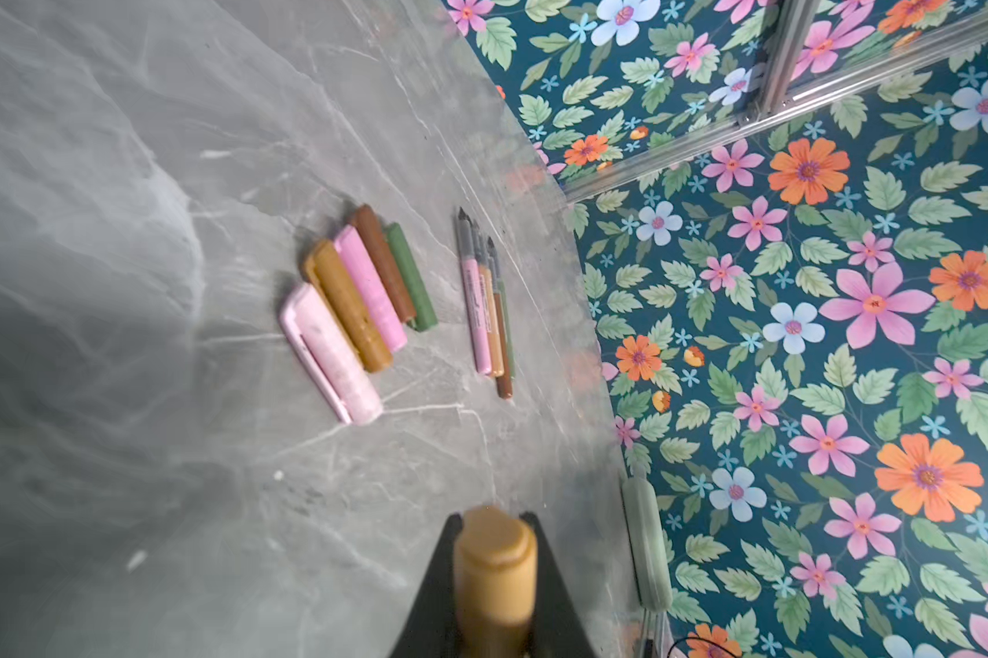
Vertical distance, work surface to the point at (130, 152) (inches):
0.0
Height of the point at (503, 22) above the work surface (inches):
1.4
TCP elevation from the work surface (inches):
3.1
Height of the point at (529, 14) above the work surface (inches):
2.7
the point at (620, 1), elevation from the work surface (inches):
6.8
